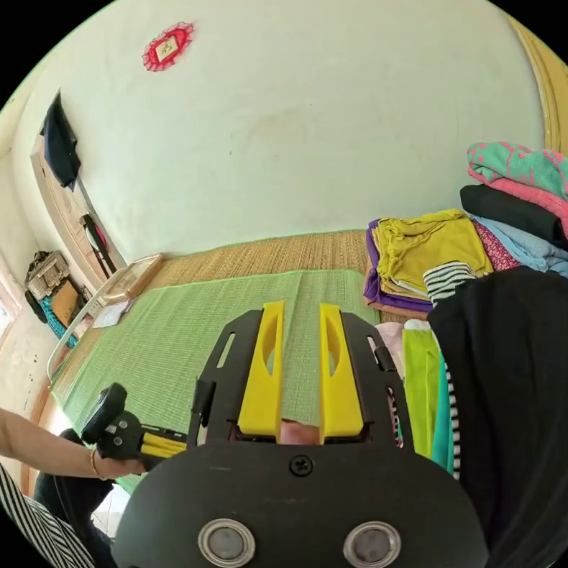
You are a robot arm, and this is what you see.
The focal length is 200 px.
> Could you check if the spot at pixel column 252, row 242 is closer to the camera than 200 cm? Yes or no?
yes
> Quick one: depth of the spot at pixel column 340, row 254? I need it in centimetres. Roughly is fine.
73
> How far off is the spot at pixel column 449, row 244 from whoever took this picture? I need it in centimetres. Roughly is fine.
47
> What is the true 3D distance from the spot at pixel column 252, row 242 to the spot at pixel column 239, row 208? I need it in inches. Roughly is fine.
7
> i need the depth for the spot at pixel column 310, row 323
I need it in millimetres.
503
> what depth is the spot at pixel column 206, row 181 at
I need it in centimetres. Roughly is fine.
87
